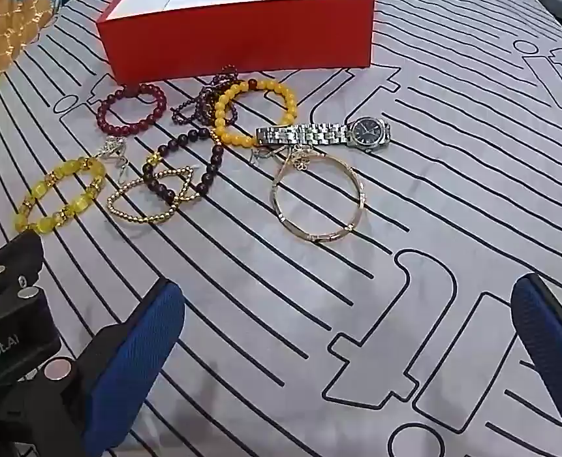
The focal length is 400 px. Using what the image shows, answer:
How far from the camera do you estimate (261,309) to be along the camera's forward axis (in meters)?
0.211

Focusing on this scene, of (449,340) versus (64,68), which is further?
(64,68)

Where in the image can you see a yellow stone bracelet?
(60, 195)

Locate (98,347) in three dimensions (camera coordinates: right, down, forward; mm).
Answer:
(-42, 28, 84)

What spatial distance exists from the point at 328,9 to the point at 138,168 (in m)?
0.180

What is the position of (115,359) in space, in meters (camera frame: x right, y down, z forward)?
(-0.037, 0.030, 0.082)

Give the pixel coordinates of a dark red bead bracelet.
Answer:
[132,110]

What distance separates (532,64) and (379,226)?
0.753ft

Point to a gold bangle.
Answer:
[319,198]

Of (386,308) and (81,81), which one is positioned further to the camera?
(81,81)

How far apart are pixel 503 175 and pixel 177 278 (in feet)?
0.700

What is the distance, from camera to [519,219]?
0.713ft

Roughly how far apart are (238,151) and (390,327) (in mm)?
154

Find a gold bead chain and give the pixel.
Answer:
(177, 182)

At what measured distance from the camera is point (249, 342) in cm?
20.2

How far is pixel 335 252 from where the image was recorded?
0.224 m

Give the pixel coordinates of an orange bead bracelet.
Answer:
[256,113]

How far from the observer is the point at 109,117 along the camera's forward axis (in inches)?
12.25

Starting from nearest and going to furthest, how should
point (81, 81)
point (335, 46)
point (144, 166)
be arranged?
point (144, 166) < point (335, 46) < point (81, 81)

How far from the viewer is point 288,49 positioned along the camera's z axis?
297 millimetres

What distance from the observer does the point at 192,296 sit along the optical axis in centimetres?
22.0

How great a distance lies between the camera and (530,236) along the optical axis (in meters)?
0.210

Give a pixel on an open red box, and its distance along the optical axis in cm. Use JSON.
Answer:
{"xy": [243, 38], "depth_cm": 29.0}
